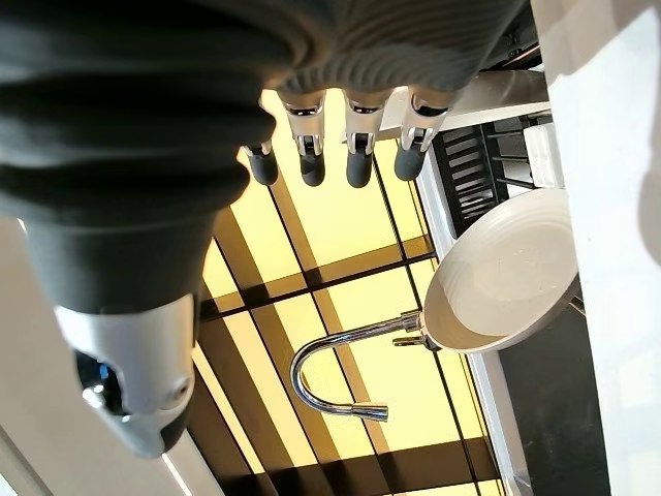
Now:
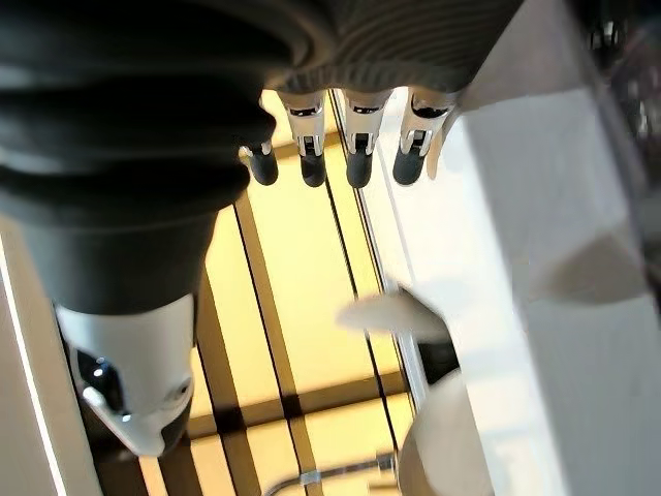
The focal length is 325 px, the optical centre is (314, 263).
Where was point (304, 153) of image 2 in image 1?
on the gripper
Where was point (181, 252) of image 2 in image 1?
on the gripper
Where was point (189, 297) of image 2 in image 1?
on the gripper
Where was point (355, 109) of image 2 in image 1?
on the gripper
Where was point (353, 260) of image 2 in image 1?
hidden
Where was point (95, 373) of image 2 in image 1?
on the gripper
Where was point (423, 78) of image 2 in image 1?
on the gripper
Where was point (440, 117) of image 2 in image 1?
on the gripper
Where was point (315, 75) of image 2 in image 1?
on the gripper
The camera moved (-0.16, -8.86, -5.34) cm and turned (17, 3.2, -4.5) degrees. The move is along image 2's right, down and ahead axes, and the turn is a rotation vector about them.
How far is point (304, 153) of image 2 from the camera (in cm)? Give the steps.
In image 1: it moves with the camera, so can't triangulate
Estimated depth ≈ 15.9 cm
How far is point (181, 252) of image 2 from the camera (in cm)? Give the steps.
In image 1: it moves with the camera, so can't triangulate
Estimated depth ≈ 6.1 cm
